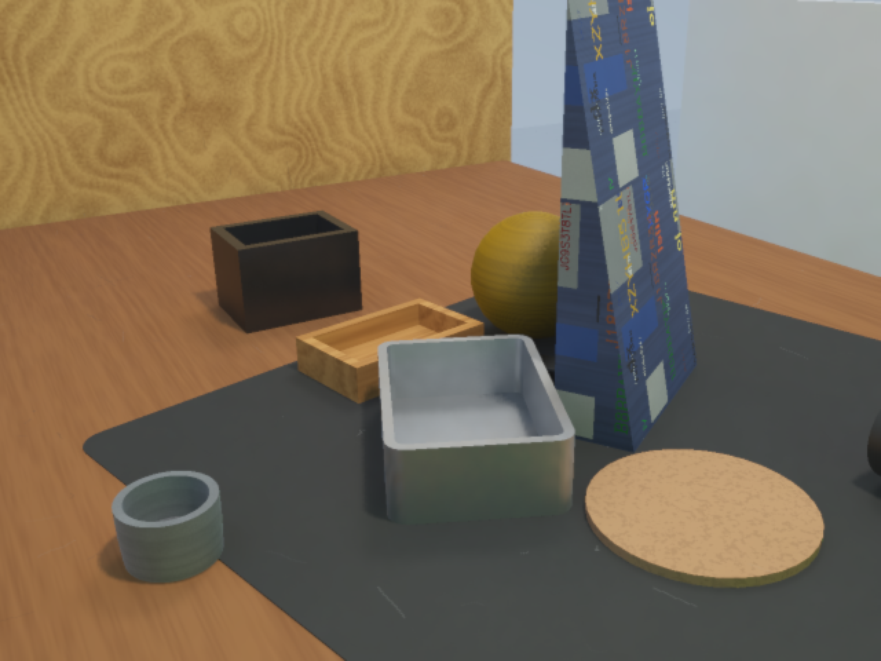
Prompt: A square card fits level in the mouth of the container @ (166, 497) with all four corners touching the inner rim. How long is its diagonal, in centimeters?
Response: 3 centimeters

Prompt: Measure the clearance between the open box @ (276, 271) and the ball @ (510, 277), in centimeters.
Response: 7 centimeters

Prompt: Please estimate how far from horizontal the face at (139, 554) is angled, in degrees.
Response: 88 degrees

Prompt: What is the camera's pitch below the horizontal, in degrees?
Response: 22 degrees

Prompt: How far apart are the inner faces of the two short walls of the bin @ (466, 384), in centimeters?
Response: 10 centimeters

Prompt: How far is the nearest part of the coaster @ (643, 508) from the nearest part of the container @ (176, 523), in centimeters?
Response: 14 centimeters

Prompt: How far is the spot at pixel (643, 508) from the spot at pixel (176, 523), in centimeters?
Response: 17 centimeters

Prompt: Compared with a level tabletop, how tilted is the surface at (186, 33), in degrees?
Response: 90 degrees

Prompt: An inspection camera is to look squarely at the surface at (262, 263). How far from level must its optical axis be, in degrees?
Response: 0 degrees

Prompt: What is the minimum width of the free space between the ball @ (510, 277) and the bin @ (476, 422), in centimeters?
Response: 4 centimeters

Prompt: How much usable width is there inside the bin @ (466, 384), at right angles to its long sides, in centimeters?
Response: 6 centimeters

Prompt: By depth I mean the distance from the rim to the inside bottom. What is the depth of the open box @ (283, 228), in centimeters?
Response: 4 centimeters

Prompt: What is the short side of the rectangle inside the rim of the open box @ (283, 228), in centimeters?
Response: 4 centimeters

